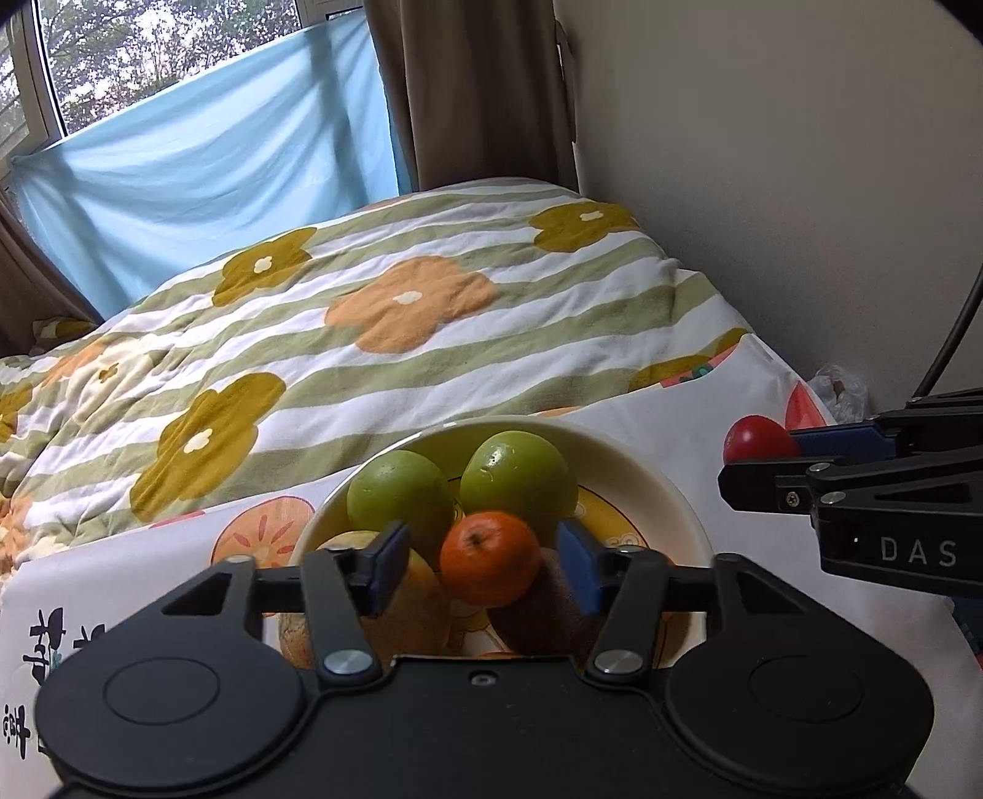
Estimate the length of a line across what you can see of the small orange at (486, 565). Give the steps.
Physical size ≈ 3.6 cm
Edge pixels: (469, 605), (510, 514)
Size in the image = √((510 − 469)² + (605 − 514)²) = 100 px
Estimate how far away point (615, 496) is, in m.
0.233
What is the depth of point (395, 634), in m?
0.143
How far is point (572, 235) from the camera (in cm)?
82.4
